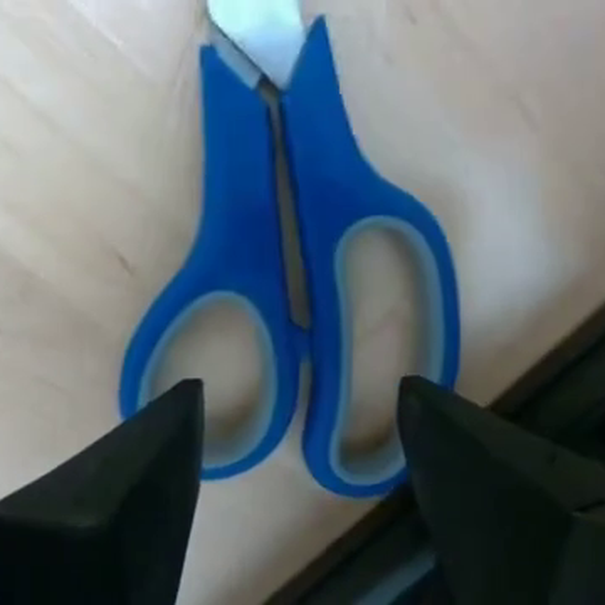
the scissors seen at (348, 202) distance from fingertips = 4.2 cm
